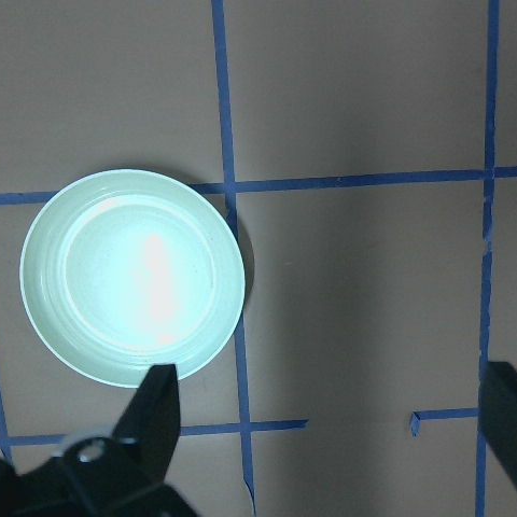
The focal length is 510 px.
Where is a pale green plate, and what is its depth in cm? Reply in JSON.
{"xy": [134, 275], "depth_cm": 46.3}
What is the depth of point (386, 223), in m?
0.47
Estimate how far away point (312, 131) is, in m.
0.45
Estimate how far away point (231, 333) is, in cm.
45.9
